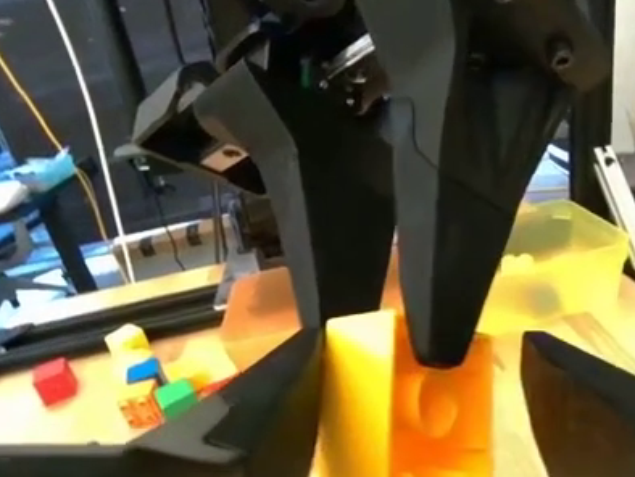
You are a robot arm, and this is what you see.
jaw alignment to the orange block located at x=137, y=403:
21 centimetres left / 21 centimetres down
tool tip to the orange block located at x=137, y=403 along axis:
29 centimetres
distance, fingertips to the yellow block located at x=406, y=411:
2 centimetres
